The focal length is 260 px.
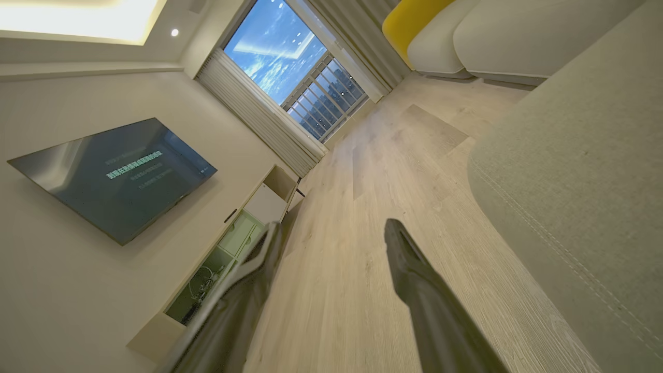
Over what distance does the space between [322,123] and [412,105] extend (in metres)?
1.929

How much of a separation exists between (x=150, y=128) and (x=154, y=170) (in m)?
0.513

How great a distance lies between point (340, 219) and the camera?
5.419 feet

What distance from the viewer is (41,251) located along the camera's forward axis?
1188 mm

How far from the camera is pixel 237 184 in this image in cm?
269.7

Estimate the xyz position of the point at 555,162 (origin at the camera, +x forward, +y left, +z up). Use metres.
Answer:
(0.277, -0.246, 0.026)

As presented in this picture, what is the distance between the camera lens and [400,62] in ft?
10.946

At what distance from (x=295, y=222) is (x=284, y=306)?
3.556 ft

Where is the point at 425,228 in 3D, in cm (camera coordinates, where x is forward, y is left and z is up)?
(95.9, -35.1, -15.6)

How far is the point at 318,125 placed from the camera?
12.997 ft

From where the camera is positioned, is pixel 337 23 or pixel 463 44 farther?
pixel 337 23

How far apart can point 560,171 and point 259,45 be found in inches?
156.98

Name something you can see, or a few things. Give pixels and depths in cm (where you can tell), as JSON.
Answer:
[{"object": "wall television", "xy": [114, 176], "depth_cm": 165.7}, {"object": "window", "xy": [290, 68]}]

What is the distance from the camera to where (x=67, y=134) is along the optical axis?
169.1cm

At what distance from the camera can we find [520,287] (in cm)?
56.5

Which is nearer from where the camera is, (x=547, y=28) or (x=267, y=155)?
(x=547, y=28)

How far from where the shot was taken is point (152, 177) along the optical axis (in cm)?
187.5

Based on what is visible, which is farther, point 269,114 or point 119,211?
point 269,114
